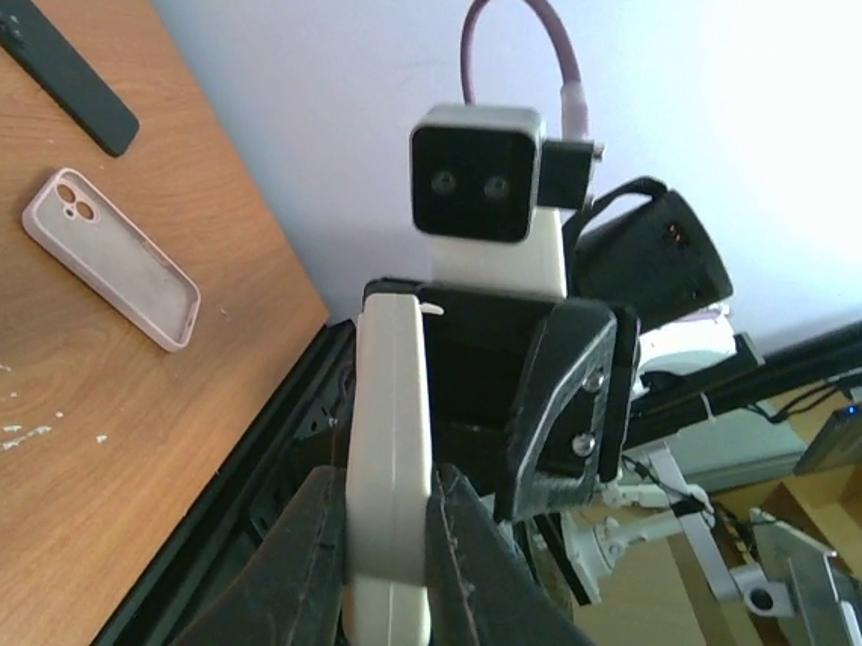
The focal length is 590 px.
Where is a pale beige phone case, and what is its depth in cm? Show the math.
Pixel: (71, 219)
Opposite edges: (40, 192), (193, 325)
Size in pixels = √((193 − 40)² + (325 − 192)²) = 203 px
True size ≈ 15.4 cm
Depth = focal length × true size ÷ size in pixels = 590 × 15.4 ÷ 203 = 44.8 cm
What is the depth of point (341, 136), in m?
0.756
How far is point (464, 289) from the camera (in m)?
0.216
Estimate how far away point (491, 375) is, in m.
0.213
